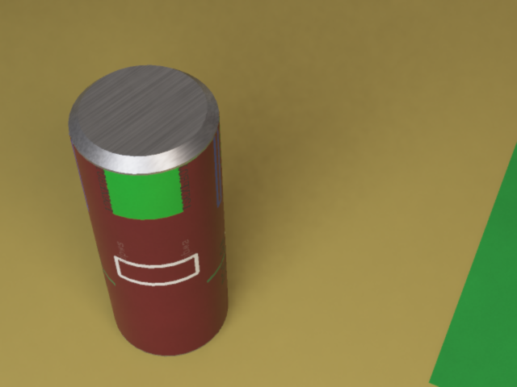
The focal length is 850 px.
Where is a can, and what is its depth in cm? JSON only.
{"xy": [155, 203], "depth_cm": 29.7}
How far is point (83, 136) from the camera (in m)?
0.290
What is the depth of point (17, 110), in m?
0.484
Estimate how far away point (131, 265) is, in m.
0.328
